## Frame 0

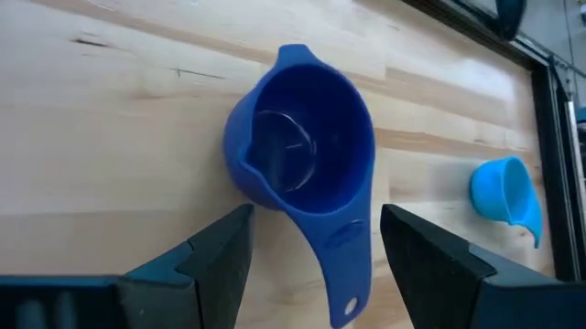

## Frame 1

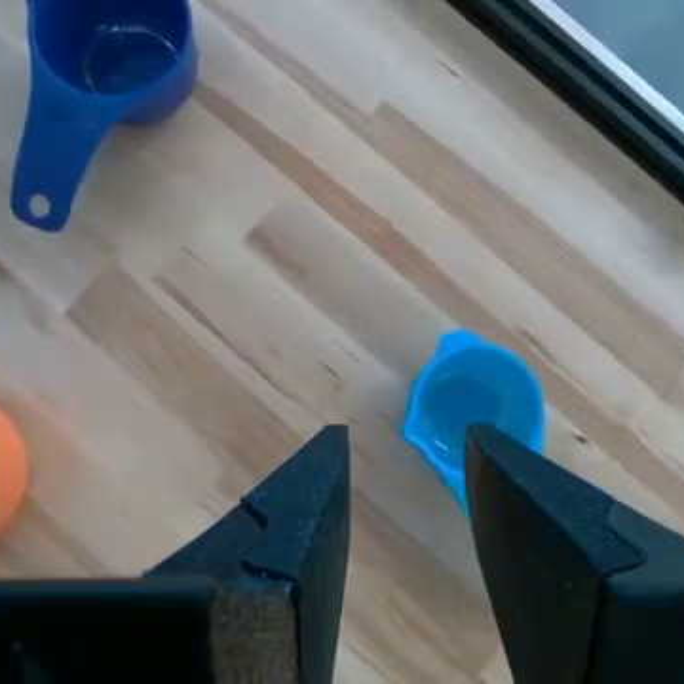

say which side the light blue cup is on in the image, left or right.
right
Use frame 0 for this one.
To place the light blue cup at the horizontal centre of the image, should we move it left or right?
left
